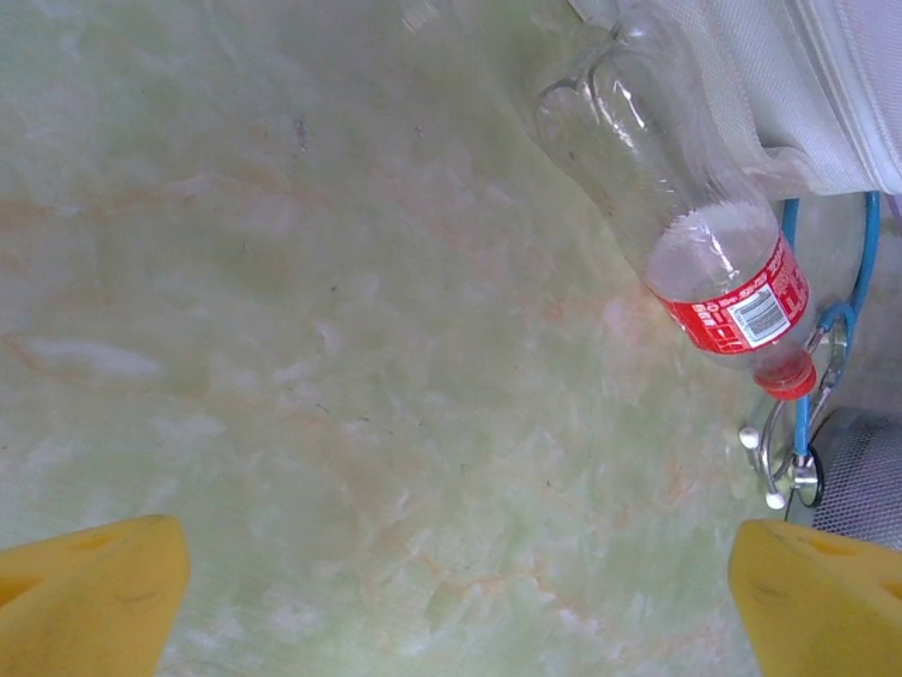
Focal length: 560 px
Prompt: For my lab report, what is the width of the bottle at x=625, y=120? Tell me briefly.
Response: About 6.2 centimeters.

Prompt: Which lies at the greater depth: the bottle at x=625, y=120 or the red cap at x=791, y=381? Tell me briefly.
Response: My answer is the red cap.

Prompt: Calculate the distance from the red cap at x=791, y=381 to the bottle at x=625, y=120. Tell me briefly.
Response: About 19.9 centimeters apart.

